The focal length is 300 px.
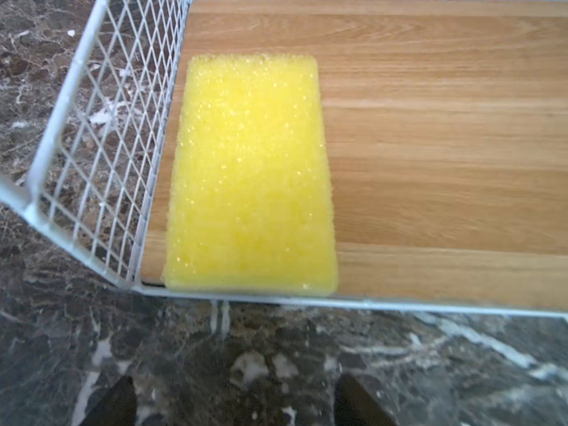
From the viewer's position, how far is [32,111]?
6.73 inches

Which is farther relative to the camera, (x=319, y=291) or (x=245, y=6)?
(x=245, y=6)

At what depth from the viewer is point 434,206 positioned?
0.523 feet

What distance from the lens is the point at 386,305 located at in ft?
0.478

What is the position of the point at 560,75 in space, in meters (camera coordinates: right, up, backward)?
(0.156, 0.074, -0.206)

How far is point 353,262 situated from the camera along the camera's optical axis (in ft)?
0.470

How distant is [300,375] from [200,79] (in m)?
0.142

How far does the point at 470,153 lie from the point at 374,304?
92 millimetres

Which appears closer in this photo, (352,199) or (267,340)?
(267,340)

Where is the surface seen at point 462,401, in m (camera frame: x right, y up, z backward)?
(0.072, -0.073, -0.138)

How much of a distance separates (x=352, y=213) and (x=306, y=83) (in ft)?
0.215

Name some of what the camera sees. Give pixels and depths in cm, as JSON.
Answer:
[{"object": "yellow sponge", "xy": [253, 173], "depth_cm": 13.3}]

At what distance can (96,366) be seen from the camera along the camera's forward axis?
0.396 feet

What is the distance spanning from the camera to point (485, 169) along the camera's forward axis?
6.76 inches

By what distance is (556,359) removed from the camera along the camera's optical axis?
150 millimetres

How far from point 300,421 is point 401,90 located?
0.171 meters

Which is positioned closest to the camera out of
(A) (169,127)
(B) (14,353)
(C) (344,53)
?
(B) (14,353)

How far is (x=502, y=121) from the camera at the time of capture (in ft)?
0.612
